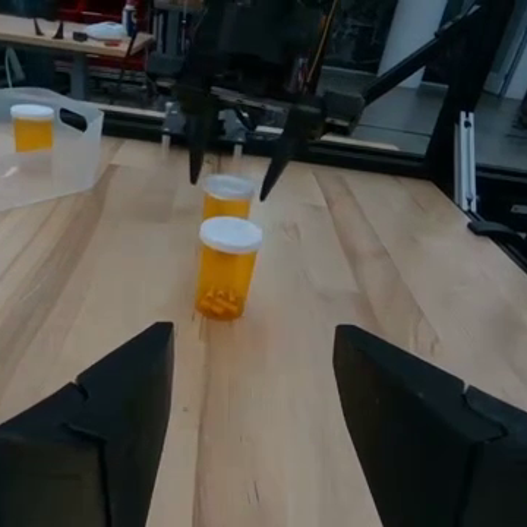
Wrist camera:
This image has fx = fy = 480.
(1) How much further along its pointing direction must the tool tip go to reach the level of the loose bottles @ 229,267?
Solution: The forward distance from the fingertips along the gripper's axis to the loose bottles @ 229,267 is 217mm.
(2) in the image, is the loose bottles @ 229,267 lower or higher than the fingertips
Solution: The loose bottles @ 229,267 is higher in the image.
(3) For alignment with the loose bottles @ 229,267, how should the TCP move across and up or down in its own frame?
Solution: To center the loose bottles @ 229,267 on the tool axis, the gripper moves 4mm left and 58mm down.
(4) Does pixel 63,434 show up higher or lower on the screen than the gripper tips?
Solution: In the camera image, pixel 63,434 appears lower than the gripper tips.
